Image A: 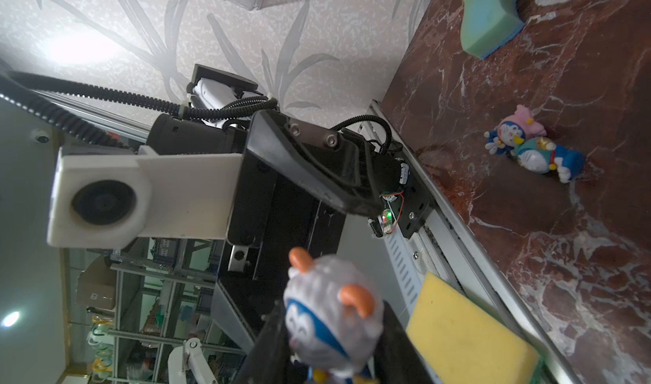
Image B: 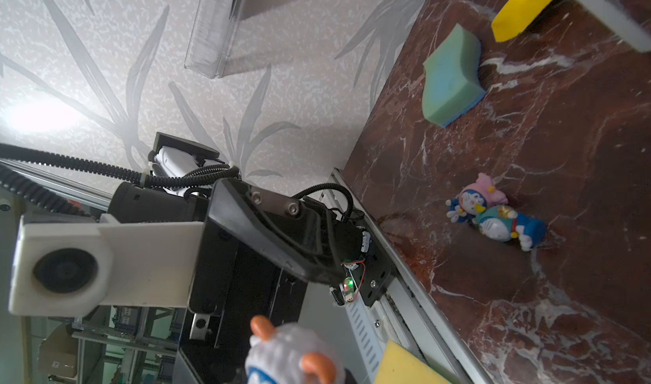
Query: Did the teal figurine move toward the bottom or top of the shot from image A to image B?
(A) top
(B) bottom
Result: B
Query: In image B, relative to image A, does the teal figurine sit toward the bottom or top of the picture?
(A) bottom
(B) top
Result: A
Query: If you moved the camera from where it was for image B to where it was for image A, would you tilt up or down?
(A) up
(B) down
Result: B
